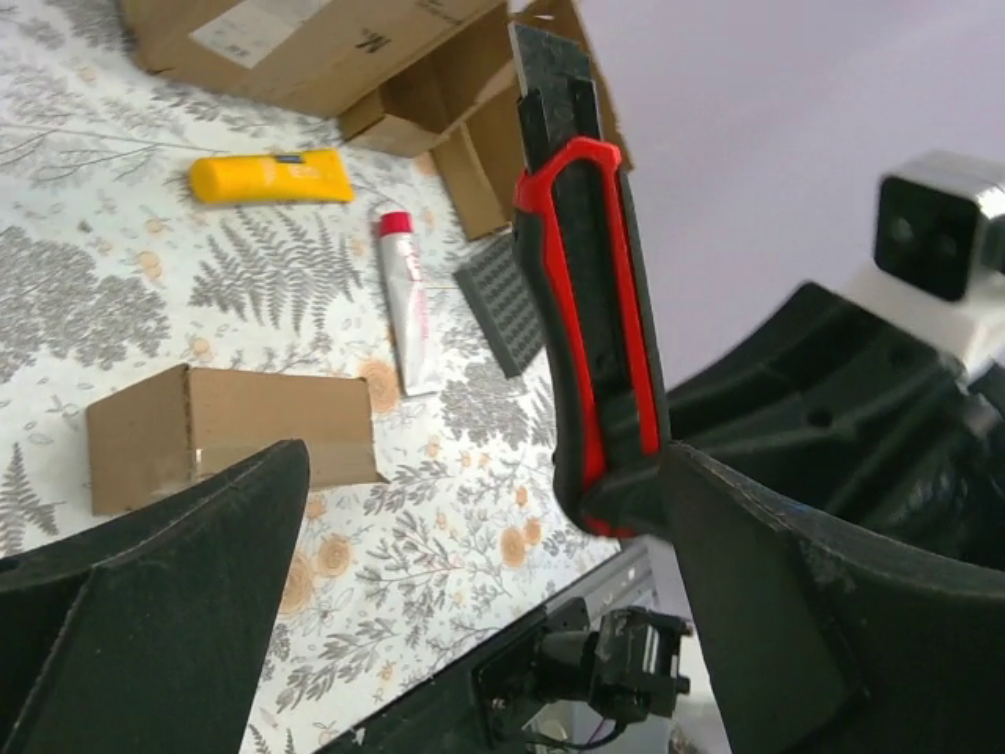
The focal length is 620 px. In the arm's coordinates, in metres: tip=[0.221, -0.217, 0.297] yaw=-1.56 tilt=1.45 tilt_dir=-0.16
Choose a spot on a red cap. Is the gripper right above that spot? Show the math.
Red cap: at (396, 223)
Spot straight below the gripper: (24, 571)
Offset right in the image ≈ 0.171 m
Offset up in the image ≈ 0.315 m
Image right, in the arm's axes = (cos(yaw), sin(yaw)) = (cos(-1.56), sin(-1.56)) = (0.011, -1.000)
Image up, in the arm's axes = (-sin(yaw), cos(yaw)) = (1.000, 0.011)
Move = offset right * image right + offset up * image up = 0.171 * (0.011, -1.000) + 0.315 * (1.000, 0.011) = (0.317, -0.168) m
Target = tip + move = (0.221, -0.217) + (0.317, -0.168) = (0.538, -0.385) m
Distance to move = sqrt(0.317^2 + (-0.168)^2) = 0.359 m
Lined up (within 0.02 m)? 0.359 >= 0.02, so no
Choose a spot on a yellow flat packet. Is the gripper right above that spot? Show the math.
Yellow flat packet: at (270, 176)
Spot straight below the gripper: (24, 571)
Offset right in the image ≈ 0.052 m
Offset up in the image ≈ 0.273 m
Image right, in the arm's axes = (cos(yaw), sin(yaw)) = (cos(-1.56), sin(-1.56)) = (0.011, -1.000)
Image up, in the arm's axes = (-sin(yaw), cos(yaw)) = (1.000, 0.011)
Move = offset right * image right + offset up * image up = 0.052 * (0.011, -1.000) + 0.273 * (1.000, 0.011) = (0.274, -0.049) m
Target = tip + move = (0.221, -0.217) + (0.274, -0.049) = (0.495, -0.266) m
Distance to move = sqrt(0.274^2 + (-0.049)^2) = 0.278 m
Lined up (within 0.02 m)? 0.278 >= 0.02, so no
